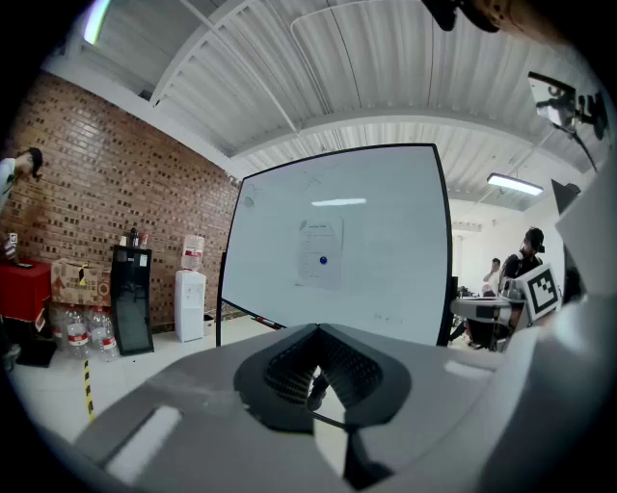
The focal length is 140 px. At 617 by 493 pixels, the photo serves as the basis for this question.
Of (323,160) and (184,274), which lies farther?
(184,274)

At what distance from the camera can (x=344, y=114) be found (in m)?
1.192

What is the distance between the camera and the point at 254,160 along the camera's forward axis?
2071 mm

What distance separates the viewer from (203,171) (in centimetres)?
155.1

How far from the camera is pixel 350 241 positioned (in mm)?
538

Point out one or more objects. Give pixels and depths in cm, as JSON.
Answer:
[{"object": "paper", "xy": [320, 253], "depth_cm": 58.6}]

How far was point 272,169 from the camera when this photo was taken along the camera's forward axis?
0.798 m

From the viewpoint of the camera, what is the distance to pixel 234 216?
89.7cm

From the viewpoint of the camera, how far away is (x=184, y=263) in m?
1.434

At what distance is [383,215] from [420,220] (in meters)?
0.136

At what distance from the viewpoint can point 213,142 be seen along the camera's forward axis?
1557 mm

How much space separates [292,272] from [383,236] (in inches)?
15.69

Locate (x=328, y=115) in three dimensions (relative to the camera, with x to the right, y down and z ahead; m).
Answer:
(0.197, -1.470, 1.268)

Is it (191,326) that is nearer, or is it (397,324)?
(397,324)

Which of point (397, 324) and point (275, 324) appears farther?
point (275, 324)

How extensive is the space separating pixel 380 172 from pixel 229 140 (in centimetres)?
216.9

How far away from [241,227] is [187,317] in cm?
139.8

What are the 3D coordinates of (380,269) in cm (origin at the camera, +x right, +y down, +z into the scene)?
(24.4, 7.4, 47.5)
